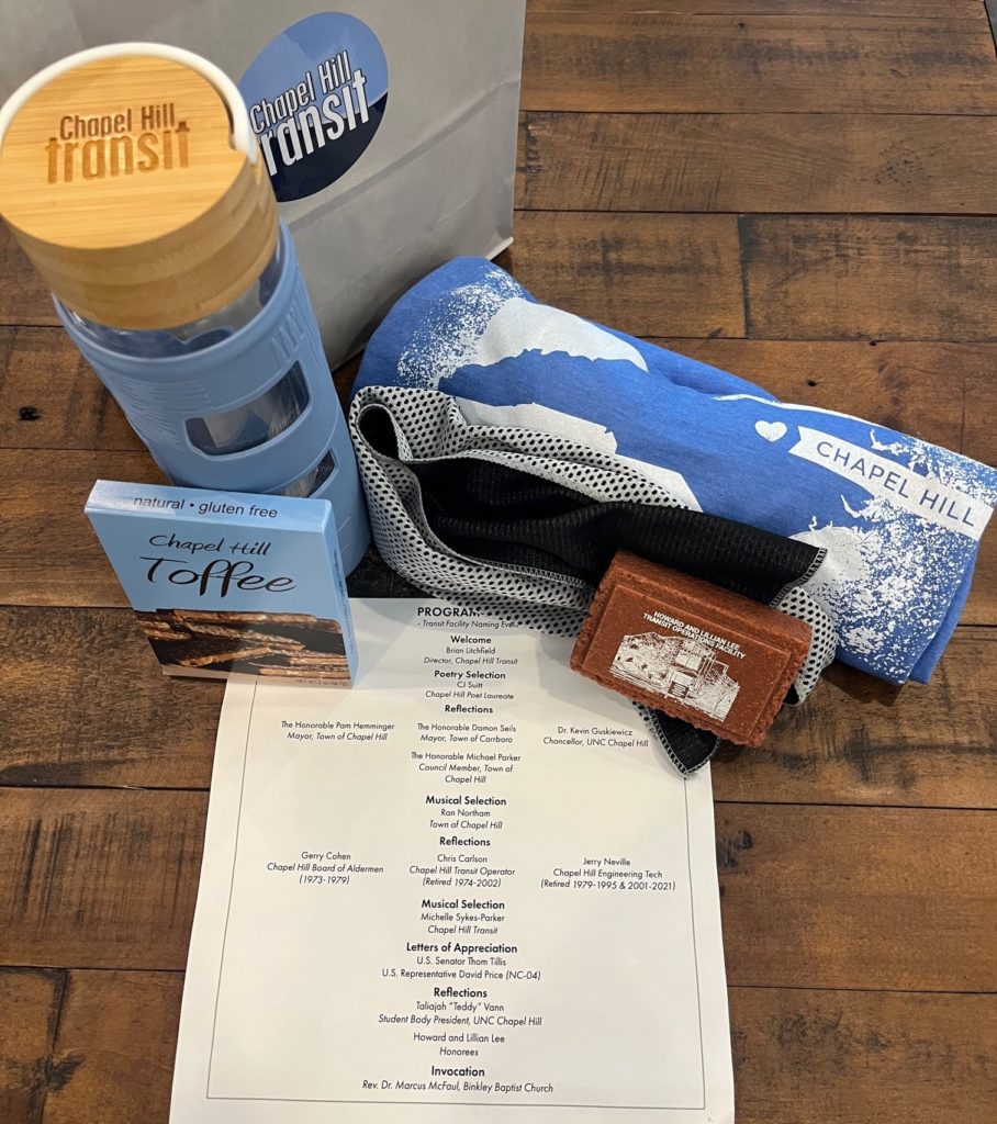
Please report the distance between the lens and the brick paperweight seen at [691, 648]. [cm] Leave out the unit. 71.6
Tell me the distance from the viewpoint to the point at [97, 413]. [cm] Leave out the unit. 82.6
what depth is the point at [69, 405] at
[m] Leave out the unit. 0.827
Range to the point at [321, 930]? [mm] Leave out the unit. 716
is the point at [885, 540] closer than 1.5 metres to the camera Yes.
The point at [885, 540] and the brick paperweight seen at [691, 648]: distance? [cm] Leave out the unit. 10.0
